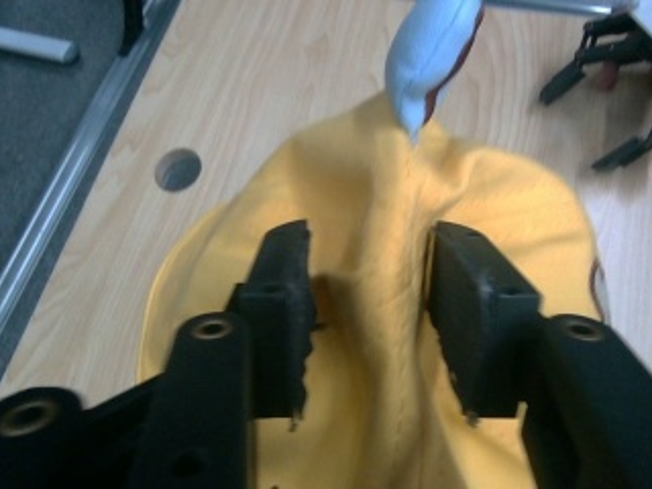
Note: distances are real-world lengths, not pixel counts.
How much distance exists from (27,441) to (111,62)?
1.569m

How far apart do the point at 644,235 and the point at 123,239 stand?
0.470 metres

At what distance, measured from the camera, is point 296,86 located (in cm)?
46.5

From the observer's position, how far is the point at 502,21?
1.508 feet

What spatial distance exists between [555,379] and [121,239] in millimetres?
437

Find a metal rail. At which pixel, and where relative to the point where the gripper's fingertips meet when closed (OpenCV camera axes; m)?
[51,223], offset (-0.754, -0.066, 1.086)

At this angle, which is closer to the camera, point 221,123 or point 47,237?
point 221,123

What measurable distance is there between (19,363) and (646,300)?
1.782 feet

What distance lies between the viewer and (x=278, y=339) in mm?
78

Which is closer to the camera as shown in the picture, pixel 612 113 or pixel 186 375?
pixel 186 375

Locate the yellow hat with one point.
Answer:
(377, 306)

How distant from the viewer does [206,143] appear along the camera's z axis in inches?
17.96

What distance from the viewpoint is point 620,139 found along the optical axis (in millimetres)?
398

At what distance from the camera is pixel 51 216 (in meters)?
1.206

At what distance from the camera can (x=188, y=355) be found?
0.216 ft

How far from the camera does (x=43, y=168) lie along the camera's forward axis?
4.155 ft

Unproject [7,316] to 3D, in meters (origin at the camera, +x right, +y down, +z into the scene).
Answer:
(-0.809, 0.184, 1.120)

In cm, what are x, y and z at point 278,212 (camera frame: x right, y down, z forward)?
(-1.8, -1.2, 16.3)

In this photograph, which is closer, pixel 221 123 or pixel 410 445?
pixel 410 445
